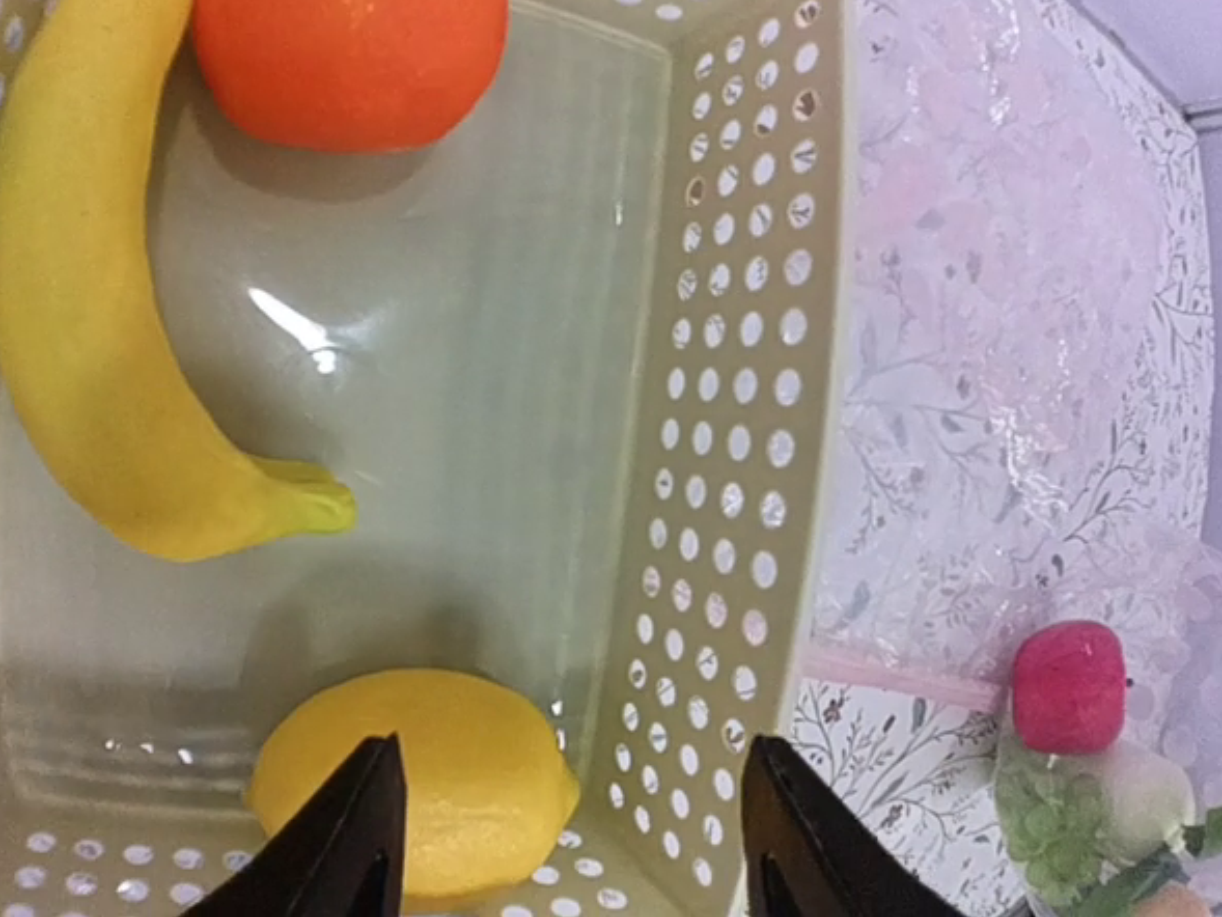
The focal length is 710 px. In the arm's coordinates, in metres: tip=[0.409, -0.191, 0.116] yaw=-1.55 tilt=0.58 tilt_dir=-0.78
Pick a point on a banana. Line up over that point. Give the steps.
Banana: at (119, 430)
Where the gripper would land: (407, 573)
Error right in the picture: about -0.067 m
Error up in the picture: about 0.047 m
Picture right, in the arm's axes = (cos(yaw), sin(yaw)) = (cos(-1.55), sin(-1.55)) = (0.021, -1.000)
Picture up, in the arm's axes = (-sin(yaw), cos(yaw)) = (1.000, 0.021)
Move = error right * picture right + error up * picture up = -0.067 * (0.021, -1.000) + 0.047 * (1.000, 0.021) = (0.046, 0.068) m
Target = tip + move = (0.409, -0.191) + (0.046, 0.068) = (0.455, -0.123) m
Distance to move = sqrt(0.046^2 + 0.068^2) = 0.082 m
Already lined up (within 0.02 m)? 0.082 >= 0.02, so no
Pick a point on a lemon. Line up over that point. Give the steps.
Lemon: at (492, 789)
Where the gripper would land: (407, 573)
Error right in the picture: about 0.005 m
Error up in the picture: about -0.038 m
Picture right, in the arm's axes = (cos(yaw), sin(yaw)) = (cos(-1.55), sin(-1.55)) = (0.021, -1.000)
Picture up, in the arm's axes = (-sin(yaw), cos(yaw)) = (1.000, 0.021)
Move = error right * picture right + error up * picture up = 0.005 * (0.021, -1.000) + (-0.038) * (1.000, 0.021) = (-0.038, -0.006) m
Target = tip + move = (0.409, -0.191) + (-0.038, -0.006) = (0.371, -0.197) m
Distance to move = sqrt((-0.038)^2 + (-0.006)^2) = 0.038 m
Already lined up (within 0.02 m)? 0.038 >= 0.02, so no
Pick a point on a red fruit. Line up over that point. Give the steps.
Red fruit: at (1069, 671)
Where the gripper would land: (407, 573)
Error right in the picture: about 0.316 m
Error up in the picture: about -0.095 m
Picture right, in the arm's axes = (cos(yaw), sin(yaw)) = (cos(-1.55), sin(-1.55)) = (0.021, -1.000)
Picture up, in the arm's axes = (-sin(yaw), cos(yaw)) = (1.000, 0.021)
Move = error right * picture right + error up * picture up = 0.316 * (0.021, -1.000) + (-0.095) * (1.000, 0.021) = (-0.088, -0.318) m
Target = tip + move = (0.409, -0.191) + (-0.088, -0.318) = (0.321, -0.509) m
Distance to move = sqrt((-0.088)^2 + (-0.318)^2) = 0.330 m
Already lined up (within 0.02 m)? 0.330 >= 0.02, so no
